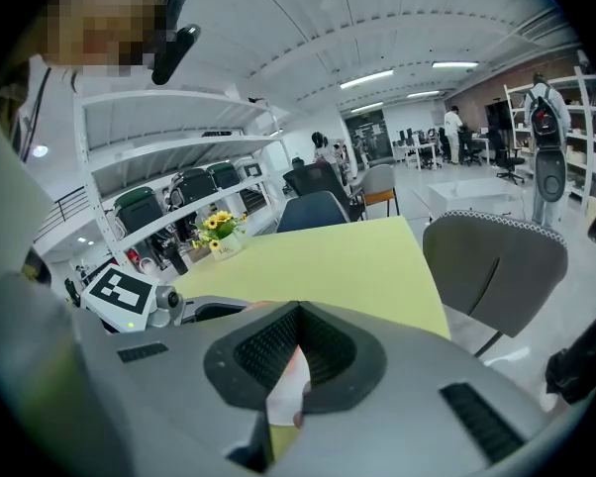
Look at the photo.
Camera-to-spot at pixel column 342, row 241 range? Give it in inches. Number only.
Answer: 16
What's the as-the-crow-flies distance from the spot at pixel column 342, row 241 to the spot at pixel column 341, row 217? Give it in inches. Number only.
Answer: 14
Relative to the camera, is the spot at pixel column 167, row 304 farther off than the spot at pixel column 436, row 191?
Answer: no
